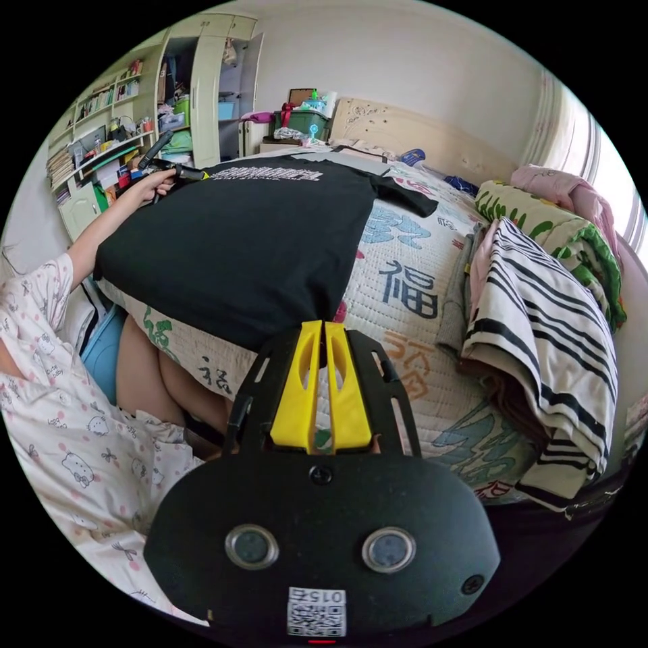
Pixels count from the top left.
Estimate depth: the point at x=463, y=235. Don't use digits. -> fifty-three centimetres
I'm trying to figure out if the point at x=431, y=450 or the point at x=449, y=316 is closer to the camera. Which? -> the point at x=431, y=450
Tell me whether the point at x=337, y=285 is closer to the camera than the point at x=253, y=198. True or false? -> true
Say the depth of the point at x=406, y=364. Don't use digits. -> twenty-five centimetres
Find the depth of the point at x=383, y=318. Don't use digits. -> twenty-eight centimetres
What's the straight distance from the point at x=383, y=318 over to the point at x=449, y=316? Don't use digits. -> twelve centimetres
